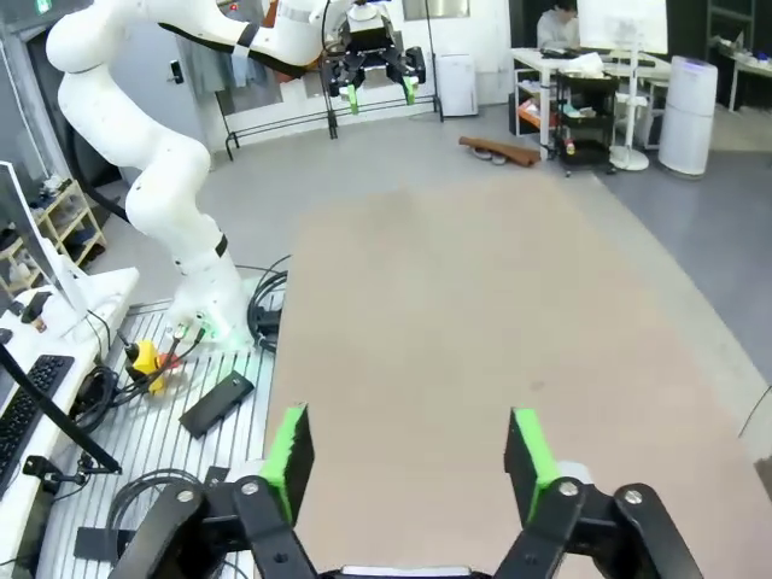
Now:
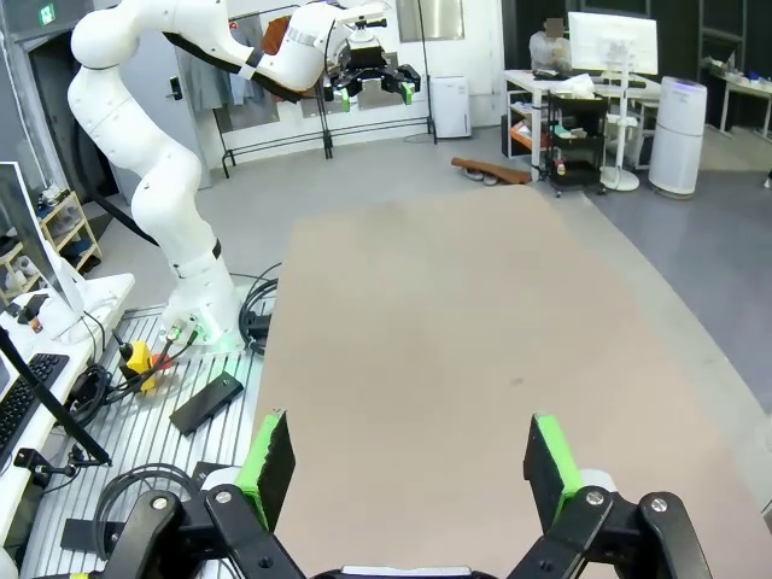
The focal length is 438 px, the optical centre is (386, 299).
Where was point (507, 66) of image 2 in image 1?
[513, 45]
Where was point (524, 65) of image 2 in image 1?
[530, 43]
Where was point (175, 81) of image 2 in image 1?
[176, 65]
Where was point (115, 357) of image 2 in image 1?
[120, 357]
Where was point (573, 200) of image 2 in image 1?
[583, 180]
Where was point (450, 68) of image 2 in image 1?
[456, 46]
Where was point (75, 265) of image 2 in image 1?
[78, 256]
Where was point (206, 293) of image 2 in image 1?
[213, 290]
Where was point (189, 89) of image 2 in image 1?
[191, 72]
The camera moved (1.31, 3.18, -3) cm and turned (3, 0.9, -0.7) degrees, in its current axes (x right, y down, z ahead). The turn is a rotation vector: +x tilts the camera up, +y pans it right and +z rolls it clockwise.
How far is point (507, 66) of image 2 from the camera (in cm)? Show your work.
Same point in image 1: (513, 45)
Lens distortion: too large to triangulate
Estimated depth ≈ 371.4 cm
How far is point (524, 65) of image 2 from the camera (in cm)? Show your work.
Same point in image 1: (530, 43)
Lens distortion: too large to triangulate
Estimated depth ≈ 367.1 cm
